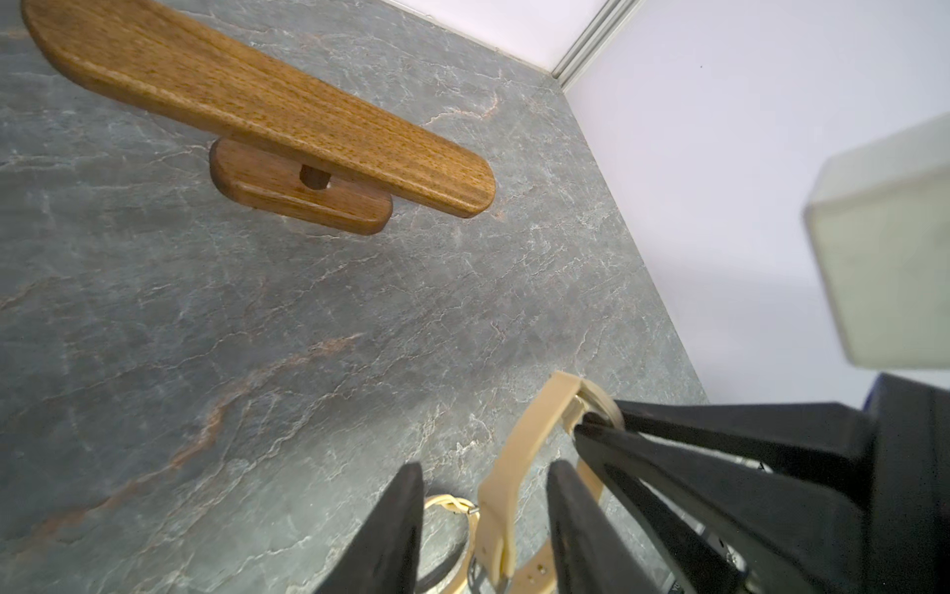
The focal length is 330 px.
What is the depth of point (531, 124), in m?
0.54
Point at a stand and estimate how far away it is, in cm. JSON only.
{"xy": [258, 98], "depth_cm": 18.9}
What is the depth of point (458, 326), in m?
0.31
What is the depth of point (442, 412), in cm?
26.9
